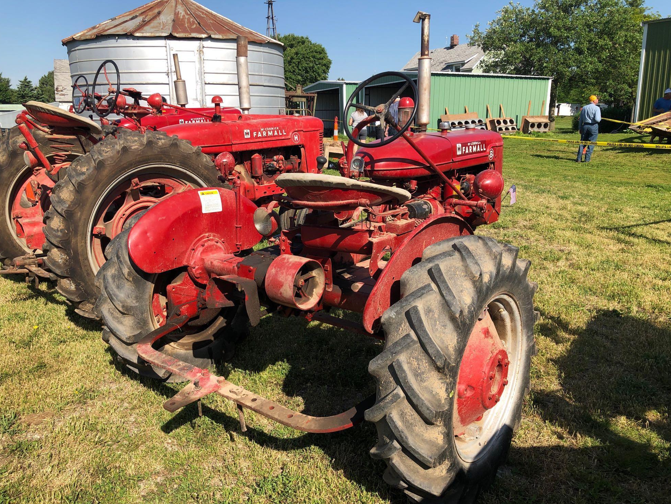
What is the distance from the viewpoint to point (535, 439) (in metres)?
2.70

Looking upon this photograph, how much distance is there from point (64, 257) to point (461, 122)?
67.3 ft

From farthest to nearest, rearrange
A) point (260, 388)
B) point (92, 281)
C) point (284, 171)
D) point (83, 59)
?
1. point (83, 59)
2. point (284, 171)
3. point (92, 281)
4. point (260, 388)

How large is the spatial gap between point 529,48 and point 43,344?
42.9 m

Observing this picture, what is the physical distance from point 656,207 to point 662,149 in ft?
35.8

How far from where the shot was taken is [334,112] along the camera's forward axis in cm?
3270

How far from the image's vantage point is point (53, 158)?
543cm

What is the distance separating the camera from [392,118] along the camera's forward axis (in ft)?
9.69

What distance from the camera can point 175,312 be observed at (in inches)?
109

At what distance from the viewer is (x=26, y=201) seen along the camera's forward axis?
5.45 metres

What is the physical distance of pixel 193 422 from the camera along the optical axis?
9.54 feet

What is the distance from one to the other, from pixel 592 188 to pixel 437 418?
9.33 meters

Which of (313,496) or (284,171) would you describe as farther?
(284,171)

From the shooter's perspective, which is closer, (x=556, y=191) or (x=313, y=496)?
(x=313, y=496)

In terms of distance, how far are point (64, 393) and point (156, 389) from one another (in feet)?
2.04

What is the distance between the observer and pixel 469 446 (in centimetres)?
232

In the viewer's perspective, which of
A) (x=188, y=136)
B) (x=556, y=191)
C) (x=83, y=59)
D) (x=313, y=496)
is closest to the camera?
(x=313, y=496)

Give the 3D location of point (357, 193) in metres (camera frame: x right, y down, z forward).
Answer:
(0.11, -0.29, 2.34)

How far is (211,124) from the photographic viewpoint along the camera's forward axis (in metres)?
6.07

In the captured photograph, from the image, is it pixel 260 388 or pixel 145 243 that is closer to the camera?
pixel 145 243

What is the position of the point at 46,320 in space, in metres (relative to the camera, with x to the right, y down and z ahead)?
(-2.69, 0.64, 4.47)

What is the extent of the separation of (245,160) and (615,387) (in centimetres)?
510

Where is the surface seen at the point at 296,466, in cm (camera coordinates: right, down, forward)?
(-21, 114, 255)
